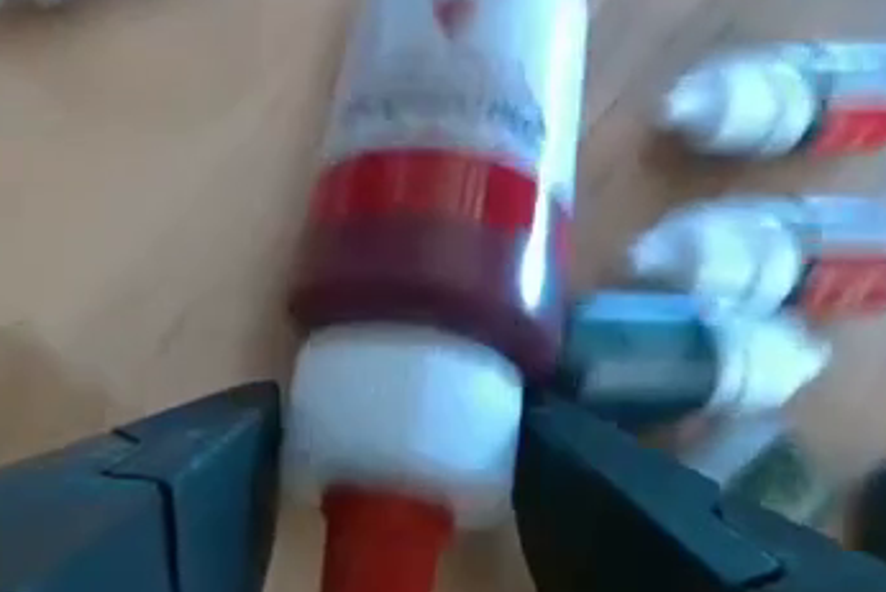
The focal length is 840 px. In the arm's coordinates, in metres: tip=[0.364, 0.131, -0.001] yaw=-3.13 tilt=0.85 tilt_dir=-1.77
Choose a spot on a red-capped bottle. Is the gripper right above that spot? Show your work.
Red-capped bottle: pixel (431, 262)
Spot straight below the gripper: (408, 416)
Gap right in the picture ~ -0.005 m (measured parallel to the ground, though from here the point appears right of the landing spot)
Gap up in the picture ~ 0.010 m
Picture right, in the arm's axes = (cos(yaw), sin(yaw)) = (cos(-3.13), sin(-3.13)) = (-1.000, -0.012)
Picture up, in the arm's axes = (-sin(yaw), cos(yaw)) = (0.012, -1.000)
Move = gap right * picture right + gap up * picture up = -0.005 * (-1.000, -0.012) + 0.010 * (0.012, -1.000) = (0.005, -0.010) m
Target = tip + move = (0.364, 0.131) + (0.005, -0.010) = (0.369, 0.121) m
Length of the move = sqrt(0.005**2 + (-0.010)**2) = 0.011 m
Lined up (within 0.02 m)? 0.011 < 0.02, so yes
